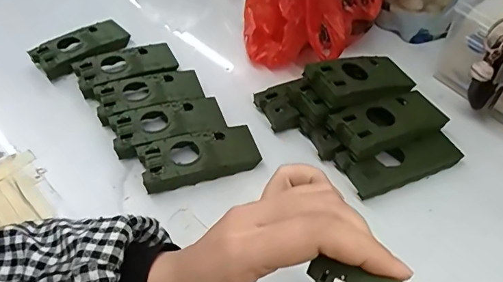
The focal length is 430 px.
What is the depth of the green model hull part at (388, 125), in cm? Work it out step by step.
Edge pixels: (340, 141), (434, 105)
Real size ≈ 8.9 cm
Apparent size = √((434 − 340)² + (141 − 105)²) = 101 px
Distance from the camera = focal length × real size / apparent size = 430 × 8.9 / 101 = 37.9 cm
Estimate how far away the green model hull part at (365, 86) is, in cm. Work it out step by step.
Edge pixels: (303, 75), (415, 84)
Real size ≈ 10.3 cm
Apparent size = √((415 − 303)² + (84 − 75)²) = 112 px
Distance from the camera = focal length × real size / apparent size = 430 × 10.3 / 112 = 39.5 cm
